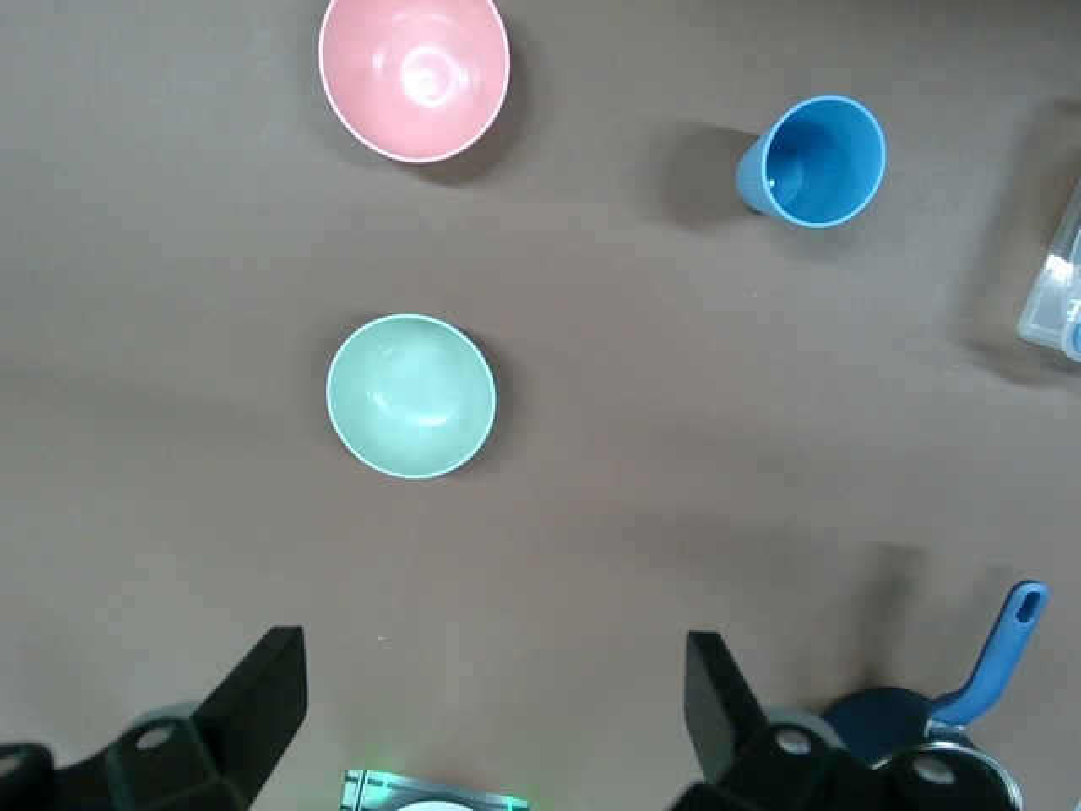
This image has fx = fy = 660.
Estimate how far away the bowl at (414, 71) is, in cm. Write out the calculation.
Physical size ≈ 13.4 cm
Edge pixels: (323, 81), (507, 81)
Size in the image = 507 − 323 = 184 px
Distance = focal length × physical size / size in the image = 660 × 13.4 / 184 = 48.1 cm
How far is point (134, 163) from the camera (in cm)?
52.6
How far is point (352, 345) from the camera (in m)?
0.52
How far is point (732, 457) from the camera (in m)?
0.60
